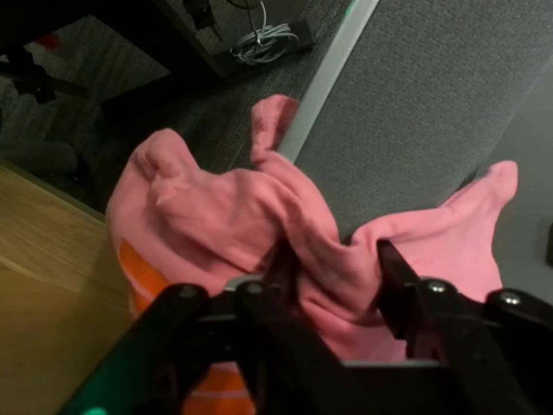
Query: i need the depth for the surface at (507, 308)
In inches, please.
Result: Maybe 4.7 inches.
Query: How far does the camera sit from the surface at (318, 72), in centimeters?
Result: Close to 16.2 centimeters.
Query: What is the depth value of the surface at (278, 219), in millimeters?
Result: It's 152 millimeters away.
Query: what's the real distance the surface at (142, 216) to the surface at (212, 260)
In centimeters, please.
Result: They're about 4.5 centimeters apart.
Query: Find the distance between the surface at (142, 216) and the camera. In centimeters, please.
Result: 18.6 centimeters or so.
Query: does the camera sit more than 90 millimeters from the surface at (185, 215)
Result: Yes.
